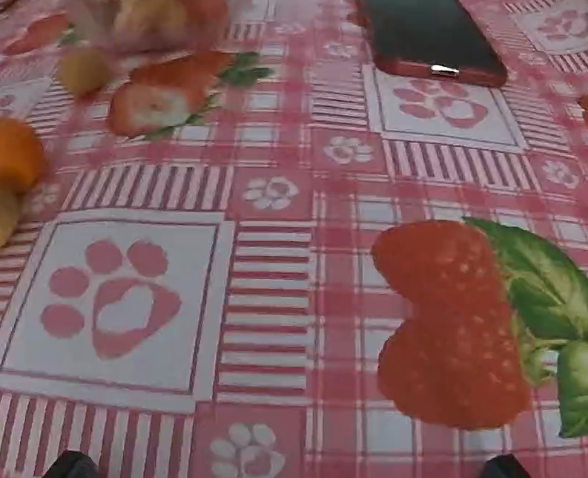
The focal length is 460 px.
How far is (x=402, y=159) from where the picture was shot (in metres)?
0.183

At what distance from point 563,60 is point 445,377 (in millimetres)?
255

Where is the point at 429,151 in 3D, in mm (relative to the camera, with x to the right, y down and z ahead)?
(57, -39, 187)

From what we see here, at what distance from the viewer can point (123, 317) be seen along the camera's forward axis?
0.435ft

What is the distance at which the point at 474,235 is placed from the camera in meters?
0.156

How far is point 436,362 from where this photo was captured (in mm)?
125

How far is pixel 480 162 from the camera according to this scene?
0.184 metres

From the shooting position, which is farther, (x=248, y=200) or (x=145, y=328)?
(x=248, y=200)

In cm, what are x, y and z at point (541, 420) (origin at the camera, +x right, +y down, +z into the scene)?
(7.3, 5.0, 11.2)

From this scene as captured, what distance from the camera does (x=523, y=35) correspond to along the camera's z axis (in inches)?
11.18

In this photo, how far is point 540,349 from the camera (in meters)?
0.127

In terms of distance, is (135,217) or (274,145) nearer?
(135,217)

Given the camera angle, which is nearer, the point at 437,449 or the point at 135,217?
the point at 437,449

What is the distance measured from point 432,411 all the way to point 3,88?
0.969 ft

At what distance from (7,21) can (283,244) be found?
38.6 cm

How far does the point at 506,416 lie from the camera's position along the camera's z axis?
0.113m

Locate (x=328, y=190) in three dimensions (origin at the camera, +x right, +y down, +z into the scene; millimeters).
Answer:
(13, -18, 169)

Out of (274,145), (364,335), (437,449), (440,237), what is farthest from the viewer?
(274,145)

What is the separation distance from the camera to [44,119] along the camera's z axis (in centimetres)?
21.0

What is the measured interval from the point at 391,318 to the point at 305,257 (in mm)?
34

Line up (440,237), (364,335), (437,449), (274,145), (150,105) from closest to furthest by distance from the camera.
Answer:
(437,449) < (364,335) < (440,237) < (274,145) < (150,105)

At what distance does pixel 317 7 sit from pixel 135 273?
0.781ft

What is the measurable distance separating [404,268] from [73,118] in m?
0.174
